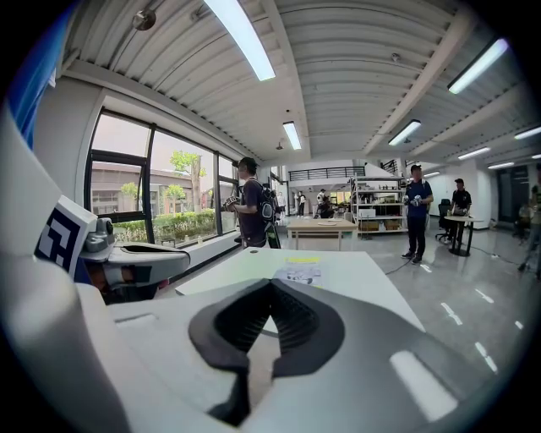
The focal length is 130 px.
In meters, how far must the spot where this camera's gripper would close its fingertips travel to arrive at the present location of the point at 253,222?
1.258

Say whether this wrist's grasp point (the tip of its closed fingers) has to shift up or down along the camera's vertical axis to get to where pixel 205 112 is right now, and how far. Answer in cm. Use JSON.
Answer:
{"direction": "up", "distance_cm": 197.5}

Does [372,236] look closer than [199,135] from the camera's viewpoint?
No

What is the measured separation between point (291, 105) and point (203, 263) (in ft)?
11.206

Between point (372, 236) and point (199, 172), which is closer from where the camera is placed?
point (199, 172)

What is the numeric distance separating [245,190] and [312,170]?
4831 mm

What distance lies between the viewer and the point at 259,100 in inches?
66.74

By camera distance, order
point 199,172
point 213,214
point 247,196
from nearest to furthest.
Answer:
point 247,196, point 199,172, point 213,214

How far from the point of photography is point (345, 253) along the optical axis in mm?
683

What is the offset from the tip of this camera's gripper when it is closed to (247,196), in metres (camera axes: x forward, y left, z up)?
(1.153, 0.242, 0.254)

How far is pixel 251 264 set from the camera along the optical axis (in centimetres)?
65.1

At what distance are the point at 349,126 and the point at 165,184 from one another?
4.000 m

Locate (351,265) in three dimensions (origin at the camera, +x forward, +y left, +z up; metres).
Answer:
(0.533, -0.379, -0.237)

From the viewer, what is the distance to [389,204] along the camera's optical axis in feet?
9.894

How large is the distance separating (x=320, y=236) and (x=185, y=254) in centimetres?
411.3

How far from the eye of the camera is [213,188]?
9.691 feet

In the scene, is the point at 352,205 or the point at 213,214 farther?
the point at 352,205

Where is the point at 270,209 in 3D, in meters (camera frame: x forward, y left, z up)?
(1.370, 0.012, 0.079)

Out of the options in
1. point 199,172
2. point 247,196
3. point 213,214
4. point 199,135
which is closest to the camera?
point 247,196

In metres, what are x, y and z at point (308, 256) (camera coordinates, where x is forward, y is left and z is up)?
(0.689, -0.209, -0.226)

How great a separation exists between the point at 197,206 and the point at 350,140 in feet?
14.383

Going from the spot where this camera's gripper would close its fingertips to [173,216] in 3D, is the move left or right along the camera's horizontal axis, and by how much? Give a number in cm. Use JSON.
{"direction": "left", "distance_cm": 179.1}

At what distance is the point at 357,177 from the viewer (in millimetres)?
3316

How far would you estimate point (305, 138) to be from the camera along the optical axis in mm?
2747

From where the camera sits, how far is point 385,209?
135.11 inches

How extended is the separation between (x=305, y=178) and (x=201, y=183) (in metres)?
4.221

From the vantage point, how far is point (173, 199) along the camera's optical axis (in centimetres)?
198.5
